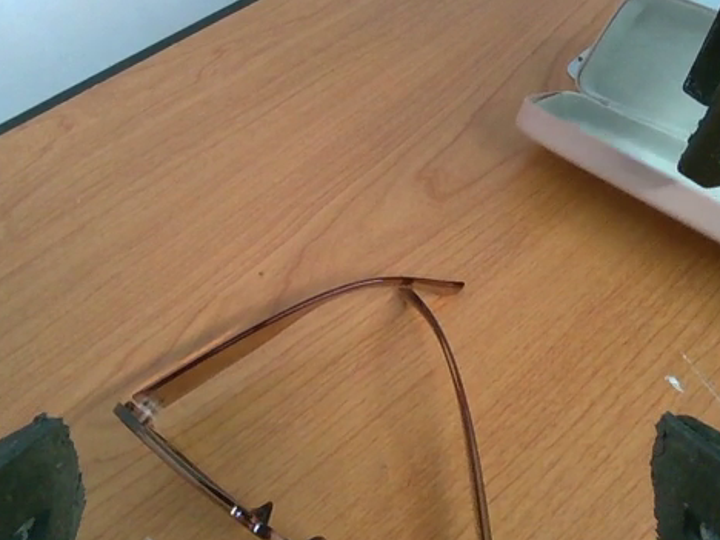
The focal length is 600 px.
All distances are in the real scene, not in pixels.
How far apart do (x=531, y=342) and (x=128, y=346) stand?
0.178m

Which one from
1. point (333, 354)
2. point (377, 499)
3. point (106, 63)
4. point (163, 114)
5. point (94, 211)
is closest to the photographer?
point (377, 499)

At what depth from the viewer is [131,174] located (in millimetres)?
326

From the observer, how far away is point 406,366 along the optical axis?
0.851 ft

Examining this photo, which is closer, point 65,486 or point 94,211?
point 65,486

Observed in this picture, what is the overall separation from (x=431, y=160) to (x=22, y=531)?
26.6 centimetres

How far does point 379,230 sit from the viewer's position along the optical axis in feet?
0.975

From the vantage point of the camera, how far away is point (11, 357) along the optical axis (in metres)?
0.272

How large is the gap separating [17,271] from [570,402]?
0.870 ft

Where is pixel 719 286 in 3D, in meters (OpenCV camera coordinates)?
(0.161, 0.007, 0.270)

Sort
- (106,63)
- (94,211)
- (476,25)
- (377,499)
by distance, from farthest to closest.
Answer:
(106,63) > (476,25) > (94,211) > (377,499)

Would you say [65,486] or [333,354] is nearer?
[65,486]

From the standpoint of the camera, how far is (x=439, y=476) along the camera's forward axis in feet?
0.773

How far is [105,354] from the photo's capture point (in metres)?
0.270

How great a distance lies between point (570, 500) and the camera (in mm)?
228

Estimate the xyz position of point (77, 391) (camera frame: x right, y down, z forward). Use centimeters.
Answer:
(-12.2, 5.3, 26.2)

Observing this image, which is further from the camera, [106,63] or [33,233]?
[106,63]

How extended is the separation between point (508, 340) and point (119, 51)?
32.9 cm

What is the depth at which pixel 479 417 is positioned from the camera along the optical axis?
0.808 ft

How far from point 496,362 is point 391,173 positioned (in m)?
0.114

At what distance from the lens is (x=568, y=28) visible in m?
0.369

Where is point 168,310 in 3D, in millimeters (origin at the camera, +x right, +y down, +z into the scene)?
(-89, 18, 280)

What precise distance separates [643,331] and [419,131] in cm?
15.3
